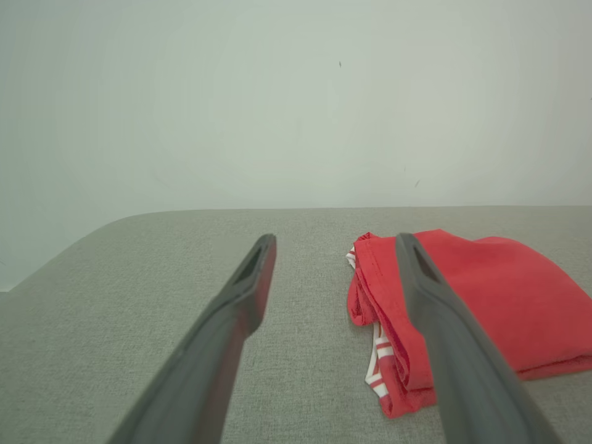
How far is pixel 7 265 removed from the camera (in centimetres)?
83.8

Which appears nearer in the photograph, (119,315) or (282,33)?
(119,315)

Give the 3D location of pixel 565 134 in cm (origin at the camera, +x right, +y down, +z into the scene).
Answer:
(60.7, -20.2, 59.8)

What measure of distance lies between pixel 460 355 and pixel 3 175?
0.99m

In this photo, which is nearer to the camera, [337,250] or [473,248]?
[473,248]

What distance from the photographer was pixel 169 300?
318 mm

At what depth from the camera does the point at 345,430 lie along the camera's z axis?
195 mm

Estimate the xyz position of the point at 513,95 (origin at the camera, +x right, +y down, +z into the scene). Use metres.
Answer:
(0.459, -0.271, 0.580)

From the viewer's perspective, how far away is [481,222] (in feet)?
1.43

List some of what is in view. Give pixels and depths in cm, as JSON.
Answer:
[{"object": "counter", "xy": [92, 308], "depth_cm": 32.0}, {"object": "folded garment", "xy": [510, 296], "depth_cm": 23.2}]

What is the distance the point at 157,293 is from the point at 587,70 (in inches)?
34.77

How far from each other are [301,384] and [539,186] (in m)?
0.75

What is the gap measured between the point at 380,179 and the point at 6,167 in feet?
2.80

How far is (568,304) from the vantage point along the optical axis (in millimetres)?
227

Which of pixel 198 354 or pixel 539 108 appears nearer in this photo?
pixel 198 354

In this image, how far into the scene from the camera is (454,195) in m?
0.67

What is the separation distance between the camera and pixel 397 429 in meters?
0.19

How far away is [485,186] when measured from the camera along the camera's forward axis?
0.66 metres
